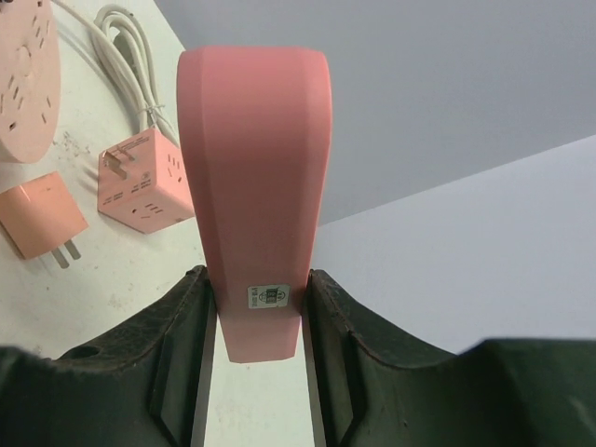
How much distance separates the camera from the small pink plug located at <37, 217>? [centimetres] 22.4 cm.
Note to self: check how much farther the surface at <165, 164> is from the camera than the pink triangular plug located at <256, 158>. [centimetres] Depth difference is 23.9 cm.
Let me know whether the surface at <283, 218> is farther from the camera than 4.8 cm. yes
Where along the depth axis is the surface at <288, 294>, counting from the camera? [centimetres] Around 12.2 cm.
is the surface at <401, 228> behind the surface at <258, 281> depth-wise yes
